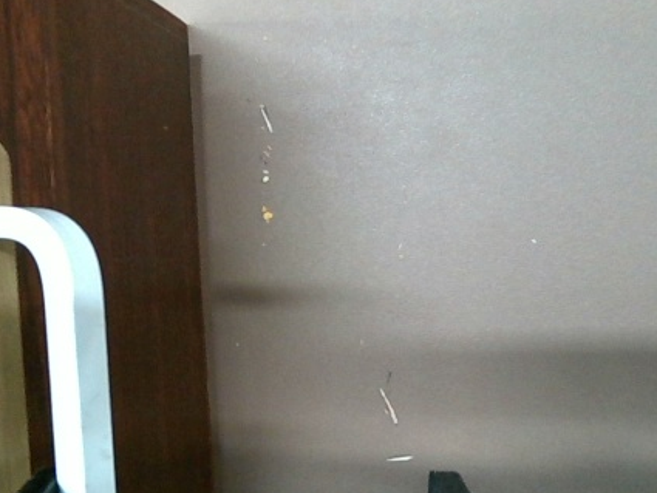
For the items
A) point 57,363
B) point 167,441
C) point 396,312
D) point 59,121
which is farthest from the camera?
point 396,312

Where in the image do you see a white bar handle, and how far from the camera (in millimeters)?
(76, 390), 128 millimeters

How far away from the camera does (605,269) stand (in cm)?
24.6

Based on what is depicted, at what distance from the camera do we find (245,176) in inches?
11.09

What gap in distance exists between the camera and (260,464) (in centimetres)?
28.6

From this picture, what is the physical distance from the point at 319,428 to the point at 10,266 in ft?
0.551

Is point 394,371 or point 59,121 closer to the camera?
point 59,121

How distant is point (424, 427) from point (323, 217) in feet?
0.340

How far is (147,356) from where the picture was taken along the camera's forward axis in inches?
9.02

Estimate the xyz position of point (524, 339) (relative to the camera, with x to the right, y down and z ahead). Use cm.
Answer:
(8.2, 3.9, 25.5)

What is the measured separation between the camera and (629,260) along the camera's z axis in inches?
9.60

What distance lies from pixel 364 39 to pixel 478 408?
16.8 centimetres

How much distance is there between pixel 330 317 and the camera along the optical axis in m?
0.275

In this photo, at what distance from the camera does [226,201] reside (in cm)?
28.4

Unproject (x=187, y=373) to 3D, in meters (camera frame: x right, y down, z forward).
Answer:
(-0.064, 0.057, 0.265)

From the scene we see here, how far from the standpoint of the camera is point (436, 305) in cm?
26.3

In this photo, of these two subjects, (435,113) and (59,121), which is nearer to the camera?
(59,121)
